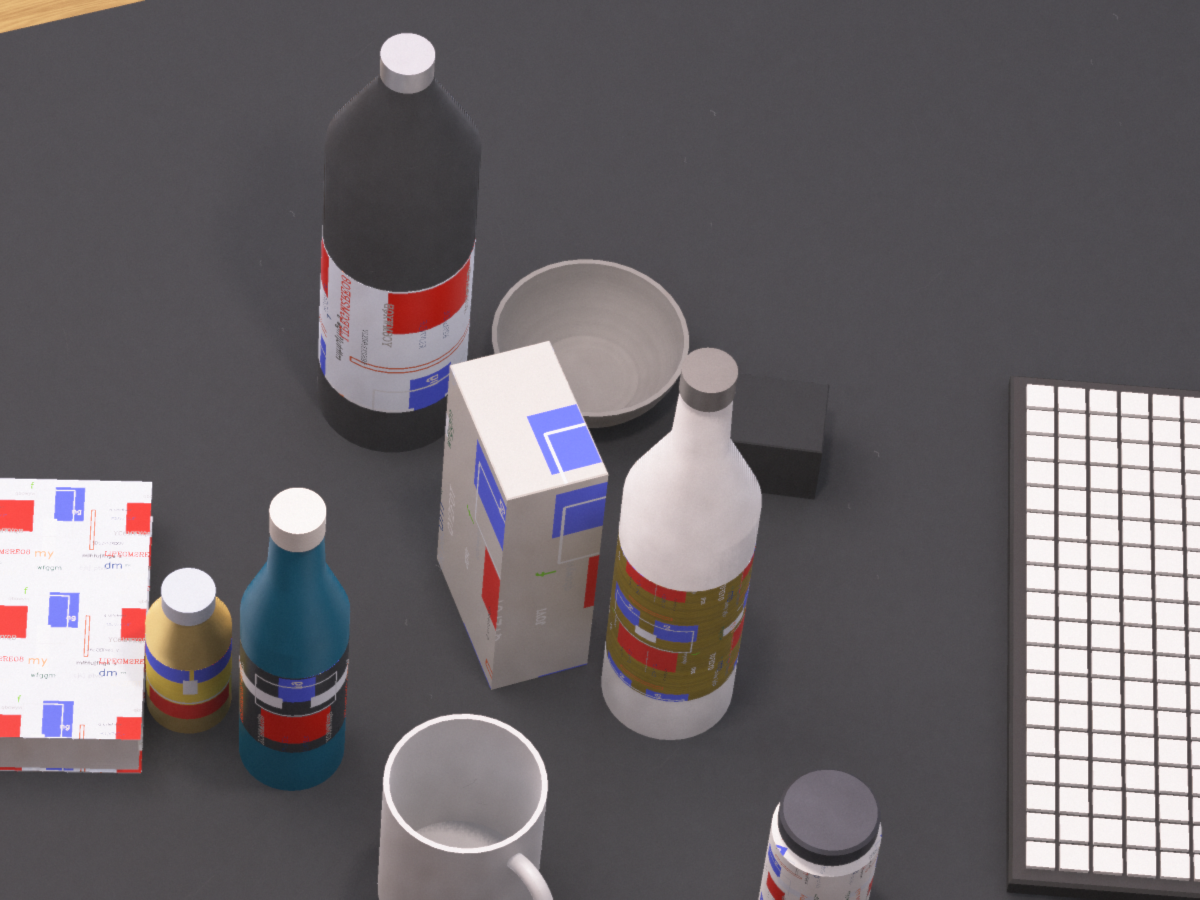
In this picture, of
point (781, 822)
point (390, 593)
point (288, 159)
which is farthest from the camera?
point (288, 159)

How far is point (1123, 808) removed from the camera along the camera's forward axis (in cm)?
282.1

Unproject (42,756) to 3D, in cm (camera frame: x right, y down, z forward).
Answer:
(-31.3, 17.2, 279.7)

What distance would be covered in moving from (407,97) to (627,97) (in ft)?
1.354

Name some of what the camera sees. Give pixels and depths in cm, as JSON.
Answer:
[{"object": "bottle", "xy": [188, 654], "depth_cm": 276.5}]

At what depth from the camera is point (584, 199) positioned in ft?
10.092

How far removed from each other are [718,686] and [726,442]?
0.681 ft

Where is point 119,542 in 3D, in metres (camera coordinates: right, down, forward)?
(-0.276, 0.053, 2.859)

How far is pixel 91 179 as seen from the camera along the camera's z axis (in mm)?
3060

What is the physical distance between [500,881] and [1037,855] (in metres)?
0.315

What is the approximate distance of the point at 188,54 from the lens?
312.5 cm

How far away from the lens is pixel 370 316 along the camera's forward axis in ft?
9.350

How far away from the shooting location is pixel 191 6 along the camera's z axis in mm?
3148

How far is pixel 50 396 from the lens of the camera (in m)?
2.961

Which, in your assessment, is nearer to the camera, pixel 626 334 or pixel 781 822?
pixel 781 822

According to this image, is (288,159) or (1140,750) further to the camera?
(288,159)

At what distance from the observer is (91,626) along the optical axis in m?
2.823

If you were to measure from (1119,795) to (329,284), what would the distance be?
0.537 m
